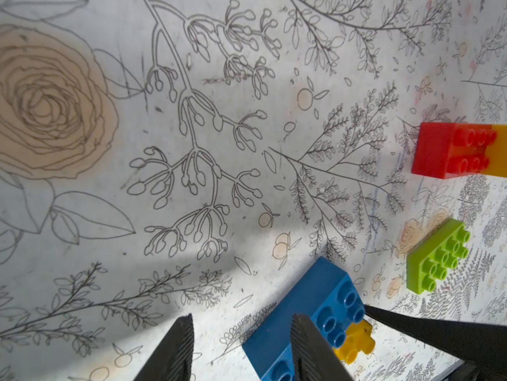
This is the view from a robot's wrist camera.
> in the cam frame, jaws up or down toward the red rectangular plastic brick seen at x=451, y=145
Nudge it up.
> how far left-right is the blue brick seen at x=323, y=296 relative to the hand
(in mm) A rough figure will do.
Best guess: 42 millimeters to the right.
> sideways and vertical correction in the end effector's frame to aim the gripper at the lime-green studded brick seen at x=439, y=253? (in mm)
Go 154 millimeters to the right and 37 millimeters down.
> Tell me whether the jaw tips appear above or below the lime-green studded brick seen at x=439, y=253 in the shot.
The jaw tips appear below the lime-green studded brick seen at x=439, y=253 in the shot.
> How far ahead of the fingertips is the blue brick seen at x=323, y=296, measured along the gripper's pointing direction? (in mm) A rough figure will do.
23 millimeters or so.
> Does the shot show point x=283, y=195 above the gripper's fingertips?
Yes.
